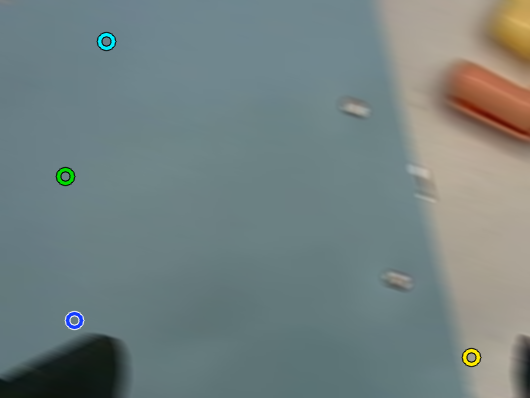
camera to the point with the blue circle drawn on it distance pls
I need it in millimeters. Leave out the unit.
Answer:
274
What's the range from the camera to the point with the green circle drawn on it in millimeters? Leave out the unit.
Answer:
283
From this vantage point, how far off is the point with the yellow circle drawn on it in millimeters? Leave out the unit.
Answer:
268
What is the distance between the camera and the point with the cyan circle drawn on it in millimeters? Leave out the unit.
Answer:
291
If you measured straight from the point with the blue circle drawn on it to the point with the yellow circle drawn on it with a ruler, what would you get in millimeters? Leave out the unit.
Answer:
164
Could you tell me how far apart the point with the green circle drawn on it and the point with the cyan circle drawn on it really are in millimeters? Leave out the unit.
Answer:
58
